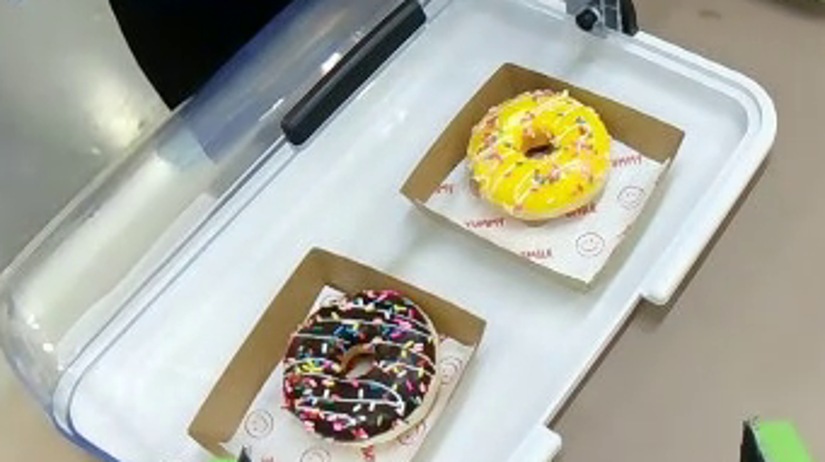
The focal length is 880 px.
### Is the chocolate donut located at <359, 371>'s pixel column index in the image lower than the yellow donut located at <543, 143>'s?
Yes

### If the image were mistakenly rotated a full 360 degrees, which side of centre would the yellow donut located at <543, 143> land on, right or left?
Right

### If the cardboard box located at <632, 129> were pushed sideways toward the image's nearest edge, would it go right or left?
Right

